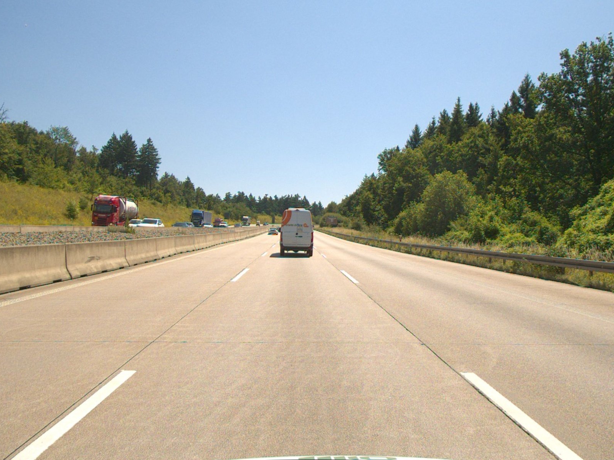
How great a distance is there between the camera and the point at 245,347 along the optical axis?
8.07m

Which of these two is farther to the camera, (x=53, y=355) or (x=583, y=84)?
(x=583, y=84)

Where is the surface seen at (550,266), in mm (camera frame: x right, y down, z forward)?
(8770, 1280, 22258)

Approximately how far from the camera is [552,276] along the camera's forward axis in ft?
69.5

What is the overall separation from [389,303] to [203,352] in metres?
6.20

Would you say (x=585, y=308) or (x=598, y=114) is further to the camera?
(x=598, y=114)

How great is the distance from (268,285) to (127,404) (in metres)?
11.7

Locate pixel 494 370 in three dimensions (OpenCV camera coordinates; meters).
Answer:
(2.08, 1.49, 6.85)

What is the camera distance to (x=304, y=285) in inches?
676

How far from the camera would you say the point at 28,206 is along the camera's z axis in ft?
261

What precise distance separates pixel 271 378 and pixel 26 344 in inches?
152

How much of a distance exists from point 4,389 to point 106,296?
27.2 ft

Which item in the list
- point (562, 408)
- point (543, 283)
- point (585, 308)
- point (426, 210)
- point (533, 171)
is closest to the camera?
point (562, 408)

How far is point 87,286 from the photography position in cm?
1636

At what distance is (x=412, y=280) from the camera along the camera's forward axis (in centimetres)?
1940

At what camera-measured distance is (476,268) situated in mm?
26340

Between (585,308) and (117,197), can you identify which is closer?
(585,308)

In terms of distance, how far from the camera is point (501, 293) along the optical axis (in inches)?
612

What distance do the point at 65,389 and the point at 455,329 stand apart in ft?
20.0

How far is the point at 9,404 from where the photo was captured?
217 inches

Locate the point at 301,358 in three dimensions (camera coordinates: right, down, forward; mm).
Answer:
(-73, 1466, 7420)

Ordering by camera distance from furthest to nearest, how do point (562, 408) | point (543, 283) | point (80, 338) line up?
1. point (543, 283)
2. point (80, 338)
3. point (562, 408)

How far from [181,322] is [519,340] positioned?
5.25 meters
